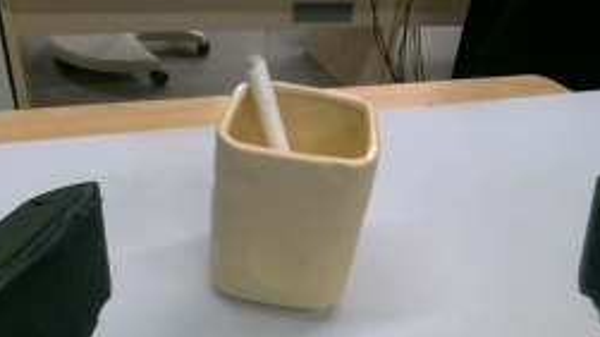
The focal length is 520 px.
(1) The cup: how long?
Solution: 12.9 cm
(2) From this vantage point, how far off is the cup?
Solution: 25.5 cm
(3) Hey, how wide's the cup?
Solution: 7.7 cm
(4) Estimate how far from the lens the stick is.
Solution: 29.2 cm
